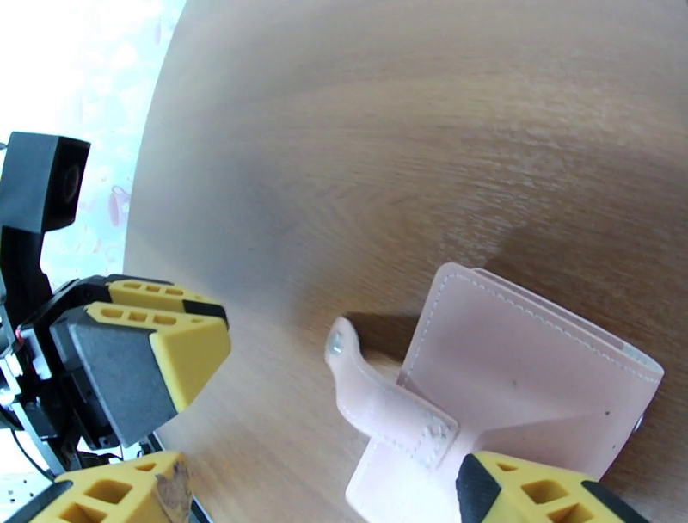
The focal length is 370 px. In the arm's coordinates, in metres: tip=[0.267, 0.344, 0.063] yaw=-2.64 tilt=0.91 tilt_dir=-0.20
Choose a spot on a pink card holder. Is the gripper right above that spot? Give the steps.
Pink card holder: pixel (507, 372)
Going straight down, the gripper lands at: (399, 440)
Error right in the picture ≈ 0.033 m
Error up in the picture ≈ 0.024 m
Picture right, in the arm's axes = (cos(yaw), sin(yaw)) = (cos(-2.64), sin(-2.64)) = (-0.877, -0.481)
Picture up, in the arm's axes = (-sin(yaw), cos(yaw)) = (0.481, -0.877)
Move = error right × picture right + error up × picture up = 0.033 × (-0.877, -0.481) + 0.024 × (0.481, -0.877) = (-0.017, -0.037) m
Goal = tip + move = (0.267, 0.344) + (-0.017, -0.037) = (0.250, 0.307) m
Distance to move = √((-0.017)² + (-0.037)²) = 0.041 m
Lined up (within 0.02 m)? 0.041 ≥ 0.02, so no
